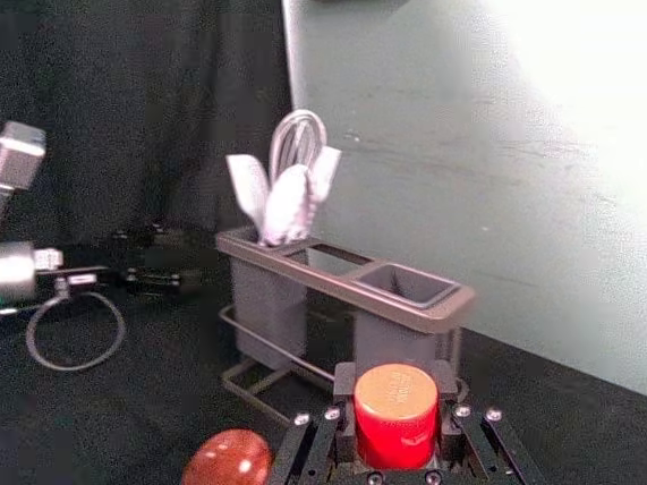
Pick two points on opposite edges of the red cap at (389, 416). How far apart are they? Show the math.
Physical size: about 2.4 cm
Edge pixels: (355, 416), (437, 416)
Size in pixels = 437 - 355 = 82 px
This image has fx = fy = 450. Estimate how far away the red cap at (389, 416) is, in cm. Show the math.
Depth = focal length * physical size / size in pixels = 450 * 2.4 / 82 = 13.2 cm
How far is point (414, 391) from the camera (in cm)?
13.6
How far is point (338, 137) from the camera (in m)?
1.026
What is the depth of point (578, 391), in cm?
45.6
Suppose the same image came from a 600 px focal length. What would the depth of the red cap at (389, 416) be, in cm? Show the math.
Depth = focal length * physical size / size in pixels = 600 * 2.4 / 82 = 17.6 cm
